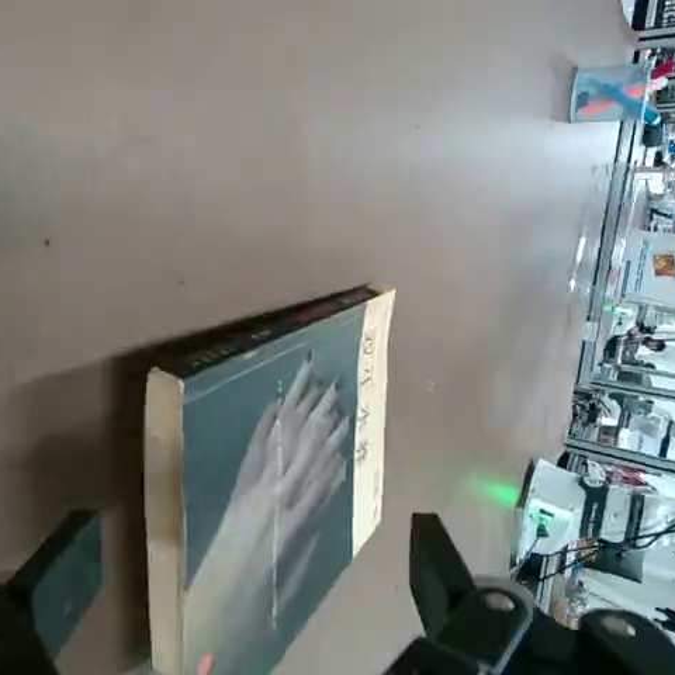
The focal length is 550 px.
1. Where along the depth axis is the book at x=265, y=478, counting from the camera (cm)? Tell me briefly.
The depth is 22.0 centimetres.
2. Is the robot's tool lined up with the book at x=265, y=478, allowing 2.5 centimetres of error? Answer yes or no.
Yes
